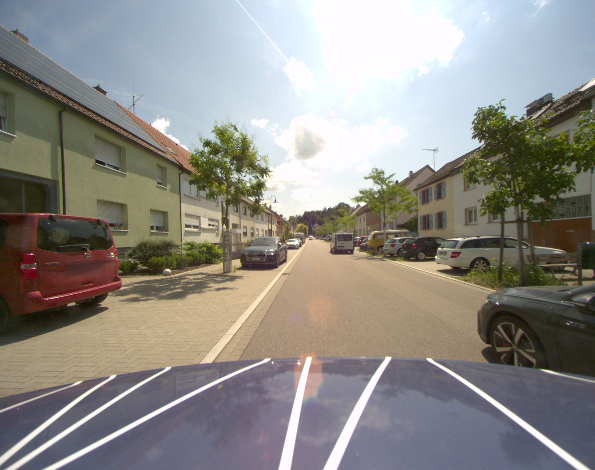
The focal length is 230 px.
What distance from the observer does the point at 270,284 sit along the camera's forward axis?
849 cm

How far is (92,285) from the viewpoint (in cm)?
471

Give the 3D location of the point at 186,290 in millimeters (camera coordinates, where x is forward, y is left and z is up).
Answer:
(7536, 3453, -1765)

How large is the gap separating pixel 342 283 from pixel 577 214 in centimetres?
1231

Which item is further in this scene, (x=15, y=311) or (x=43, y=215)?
(x=43, y=215)

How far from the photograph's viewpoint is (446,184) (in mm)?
21594

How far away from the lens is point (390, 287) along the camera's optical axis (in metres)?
7.55

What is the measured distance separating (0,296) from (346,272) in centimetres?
994

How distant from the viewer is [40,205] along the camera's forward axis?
9.31 m

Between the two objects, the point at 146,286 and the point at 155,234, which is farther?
the point at 155,234

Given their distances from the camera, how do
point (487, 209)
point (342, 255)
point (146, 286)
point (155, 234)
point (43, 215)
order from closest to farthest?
point (487, 209) → point (146, 286) → point (43, 215) → point (155, 234) → point (342, 255)

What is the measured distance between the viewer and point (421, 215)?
87.4 ft

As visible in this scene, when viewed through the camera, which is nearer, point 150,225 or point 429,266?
point 429,266

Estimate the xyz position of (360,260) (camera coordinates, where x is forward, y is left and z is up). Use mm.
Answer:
(16104, -4464, -1827)

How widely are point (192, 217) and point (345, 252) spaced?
42.8 feet

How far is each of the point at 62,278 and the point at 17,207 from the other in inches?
336

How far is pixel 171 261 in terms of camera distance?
11.1m

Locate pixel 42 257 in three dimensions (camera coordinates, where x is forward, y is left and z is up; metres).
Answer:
(3.97, 4.06, -0.37)

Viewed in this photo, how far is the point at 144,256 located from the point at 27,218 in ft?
12.6

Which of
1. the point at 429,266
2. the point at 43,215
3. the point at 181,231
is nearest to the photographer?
the point at 43,215

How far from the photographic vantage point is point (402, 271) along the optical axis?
11.0m

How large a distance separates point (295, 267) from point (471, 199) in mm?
15488

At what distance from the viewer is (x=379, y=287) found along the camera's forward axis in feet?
25.1
